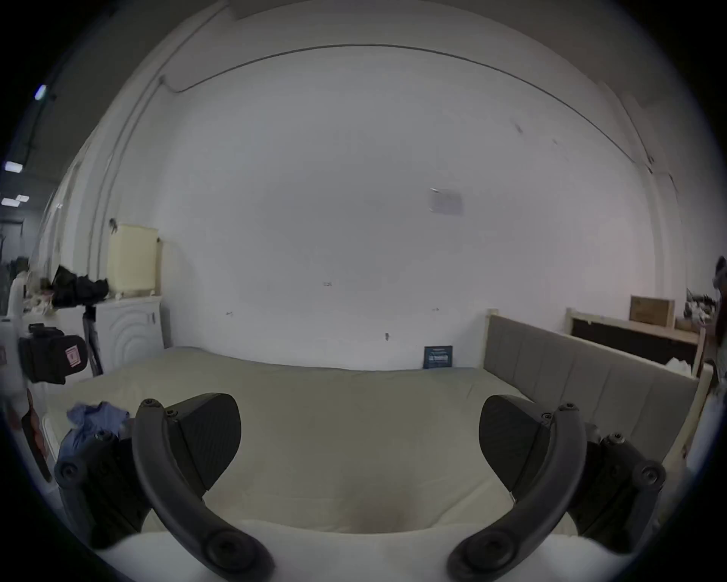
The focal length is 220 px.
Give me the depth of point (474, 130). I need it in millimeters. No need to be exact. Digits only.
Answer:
1119
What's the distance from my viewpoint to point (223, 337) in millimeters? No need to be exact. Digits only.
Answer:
1190
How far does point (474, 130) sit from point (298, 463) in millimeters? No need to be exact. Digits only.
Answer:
2003
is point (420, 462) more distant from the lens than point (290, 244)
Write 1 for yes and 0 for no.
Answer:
0
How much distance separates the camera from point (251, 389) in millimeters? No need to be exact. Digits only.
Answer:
907
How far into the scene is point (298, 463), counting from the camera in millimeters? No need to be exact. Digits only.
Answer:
452
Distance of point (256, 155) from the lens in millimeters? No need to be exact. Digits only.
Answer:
1161
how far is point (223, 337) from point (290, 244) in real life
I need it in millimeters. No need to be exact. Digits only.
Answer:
750
